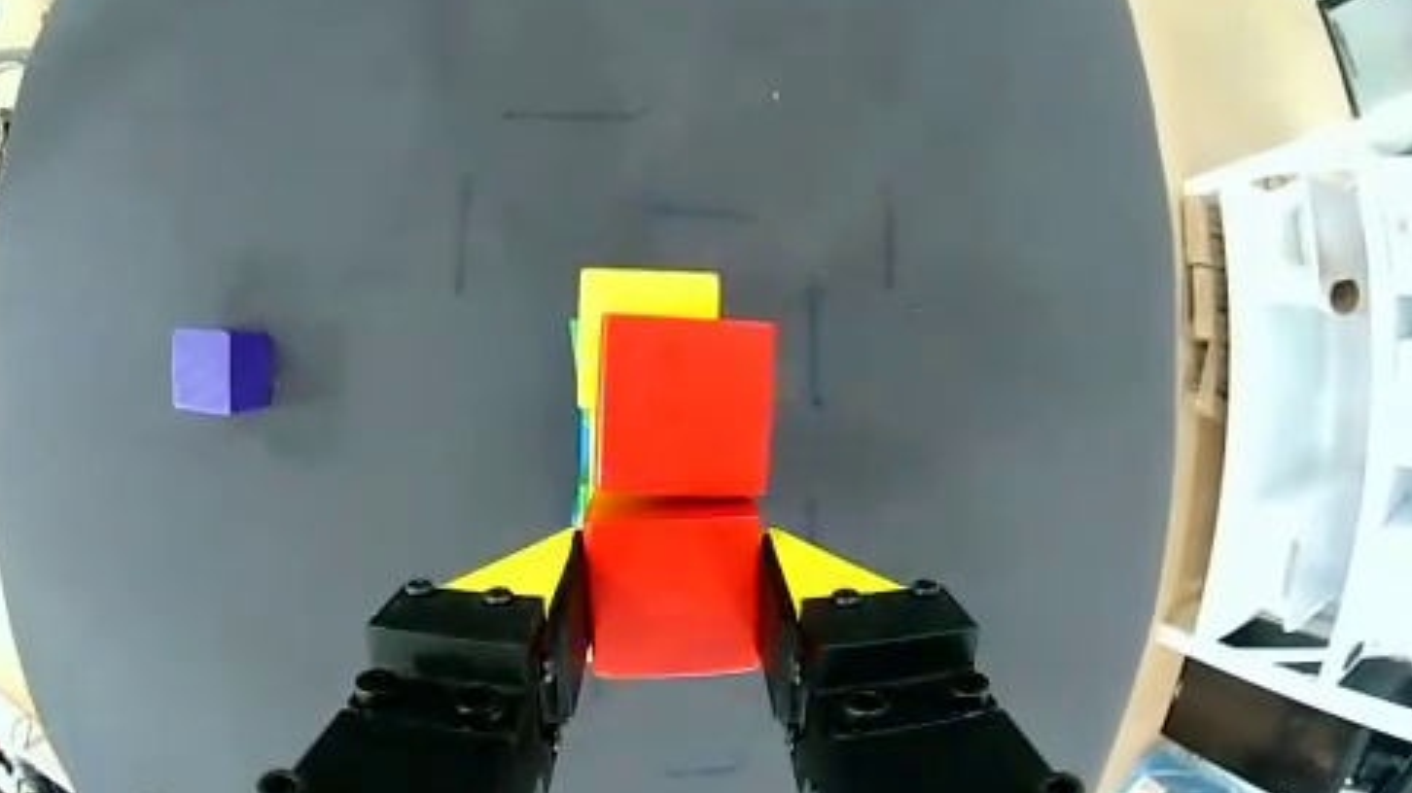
Prompt: width of the red cube seen at <687, 386> in meters?
Response: 0.029 metres.

Prompt: The red cube seen at <687, 386> is how far from the camera in meters?
Response: 0.102 metres.

